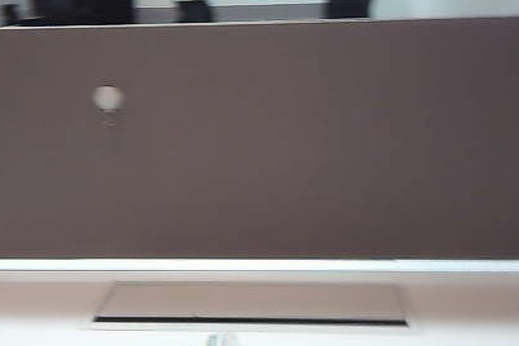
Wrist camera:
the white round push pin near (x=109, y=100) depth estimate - 74.5 cm
